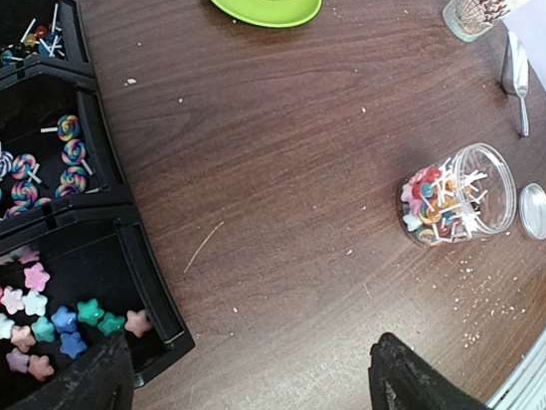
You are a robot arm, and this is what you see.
> Does pushing the gripper 10 cm ahead make its fingertips undershoot the candies at pixel (43, 331)?
[A] No [B] Yes
A
> which way from the jar at pixel (458, 196) is the gripper in the image, left or right?
[A] left [B] right
A
> The gripper won't move. Which way, right or left in this image, does the candies at pixel (43, 331) have to travel to get in line with it?
[A] right [B] left
A
> Does forward motion of 20 cm put the gripper's fingertips on the far side of the point level with the jar at pixel (458, 196)?
[A] Yes [B] No
A
> Considering only the image's vertical axis, to reach the jar at pixel (458, 196), which way does the candies at pixel (43, 331) need to move?
[A] down [B] up
B
